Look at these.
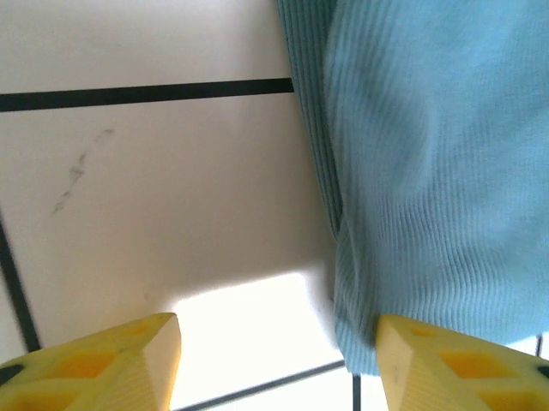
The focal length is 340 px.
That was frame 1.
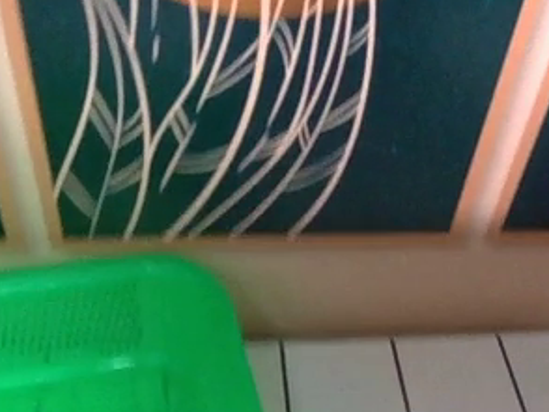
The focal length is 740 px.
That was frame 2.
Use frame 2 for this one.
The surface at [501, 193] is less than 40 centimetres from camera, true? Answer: nope
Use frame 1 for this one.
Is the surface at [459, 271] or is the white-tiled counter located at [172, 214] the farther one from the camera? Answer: the surface at [459, 271]
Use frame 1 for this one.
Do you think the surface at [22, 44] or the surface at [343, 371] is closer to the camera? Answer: the surface at [22, 44]
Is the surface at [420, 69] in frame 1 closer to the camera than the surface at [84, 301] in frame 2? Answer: yep
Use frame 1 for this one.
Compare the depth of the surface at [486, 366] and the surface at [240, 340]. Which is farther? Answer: the surface at [240, 340]
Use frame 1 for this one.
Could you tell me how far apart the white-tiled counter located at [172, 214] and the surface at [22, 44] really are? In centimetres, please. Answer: 5.1 centimetres
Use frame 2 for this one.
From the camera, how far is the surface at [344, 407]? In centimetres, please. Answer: 60.7 centimetres
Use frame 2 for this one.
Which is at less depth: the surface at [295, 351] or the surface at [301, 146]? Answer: the surface at [301, 146]
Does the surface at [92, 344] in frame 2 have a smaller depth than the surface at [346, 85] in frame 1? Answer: nope
